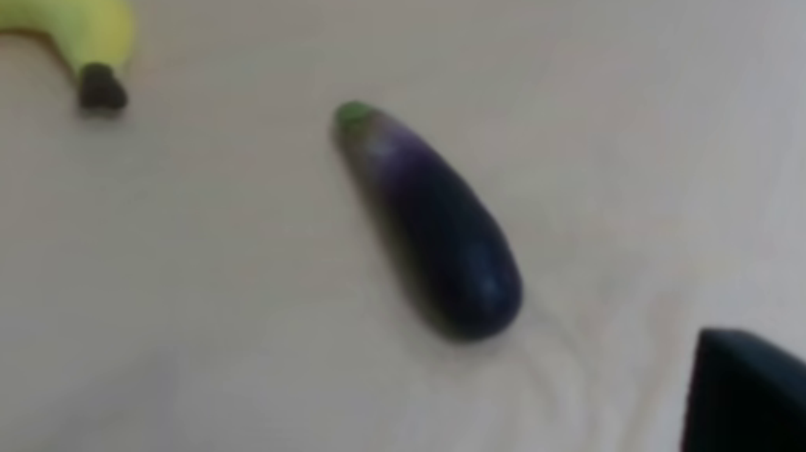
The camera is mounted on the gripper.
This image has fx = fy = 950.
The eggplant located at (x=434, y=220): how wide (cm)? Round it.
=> 5 centimetres
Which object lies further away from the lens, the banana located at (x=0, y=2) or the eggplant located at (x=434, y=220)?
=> the banana
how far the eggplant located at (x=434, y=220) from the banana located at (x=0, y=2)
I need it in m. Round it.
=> 0.31 metres
